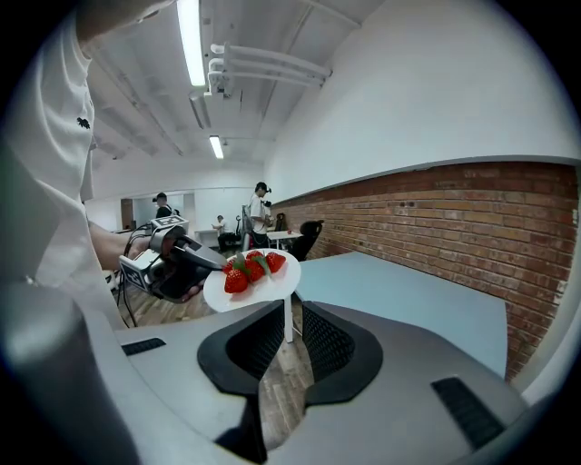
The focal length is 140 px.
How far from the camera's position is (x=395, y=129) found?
64.0cm

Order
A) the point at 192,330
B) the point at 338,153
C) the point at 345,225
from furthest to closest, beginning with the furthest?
the point at 345,225 → the point at 338,153 → the point at 192,330

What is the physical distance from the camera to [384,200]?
3.118 ft

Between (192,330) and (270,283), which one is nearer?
(192,330)

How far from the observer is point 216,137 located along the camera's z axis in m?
2.263

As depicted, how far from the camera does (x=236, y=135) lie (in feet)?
8.826

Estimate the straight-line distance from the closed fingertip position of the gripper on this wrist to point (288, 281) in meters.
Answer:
0.083

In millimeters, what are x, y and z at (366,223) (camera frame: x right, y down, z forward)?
(663, -80, 1141)

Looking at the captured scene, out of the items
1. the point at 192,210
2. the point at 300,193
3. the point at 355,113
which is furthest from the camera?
the point at 192,210

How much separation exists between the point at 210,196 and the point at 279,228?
8.353 feet

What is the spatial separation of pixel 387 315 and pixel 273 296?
51.0cm

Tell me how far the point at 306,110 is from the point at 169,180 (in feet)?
14.302

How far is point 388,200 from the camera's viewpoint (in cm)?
92.0

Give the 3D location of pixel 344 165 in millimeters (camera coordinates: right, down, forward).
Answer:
(480, -616, 1142)

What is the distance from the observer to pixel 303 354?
0.904 metres

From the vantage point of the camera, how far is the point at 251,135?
277.9 cm

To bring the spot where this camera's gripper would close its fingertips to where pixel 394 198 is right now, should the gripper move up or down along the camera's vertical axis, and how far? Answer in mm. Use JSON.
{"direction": "up", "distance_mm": 309}

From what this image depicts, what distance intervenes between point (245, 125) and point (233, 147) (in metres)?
1.013

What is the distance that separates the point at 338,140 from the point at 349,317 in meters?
1.499

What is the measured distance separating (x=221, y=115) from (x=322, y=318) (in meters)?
3.018

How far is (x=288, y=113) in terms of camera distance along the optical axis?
2.122m

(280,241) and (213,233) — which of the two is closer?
(280,241)

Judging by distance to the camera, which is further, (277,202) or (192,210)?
(192,210)

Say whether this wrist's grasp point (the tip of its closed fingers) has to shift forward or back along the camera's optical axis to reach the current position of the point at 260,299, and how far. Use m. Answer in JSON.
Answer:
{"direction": "forward", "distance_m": 0.065}

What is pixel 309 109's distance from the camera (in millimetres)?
1530

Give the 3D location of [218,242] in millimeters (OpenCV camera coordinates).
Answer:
(-2265, 310, 3915)

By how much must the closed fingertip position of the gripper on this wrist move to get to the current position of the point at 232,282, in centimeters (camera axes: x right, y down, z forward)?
(-7.7, 1.8, 7.2)
